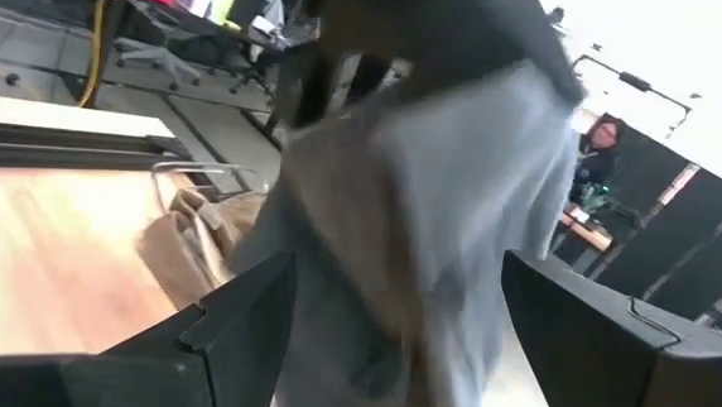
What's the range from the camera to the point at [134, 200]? About 58.9 centimeters.
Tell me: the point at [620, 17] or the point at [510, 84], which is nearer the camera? The point at [510, 84].
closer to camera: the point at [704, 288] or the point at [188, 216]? The point at [188, 216].
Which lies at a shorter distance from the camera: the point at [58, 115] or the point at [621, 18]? The point at [58, 115].
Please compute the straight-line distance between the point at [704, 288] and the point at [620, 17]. About 279.6 centimeters.
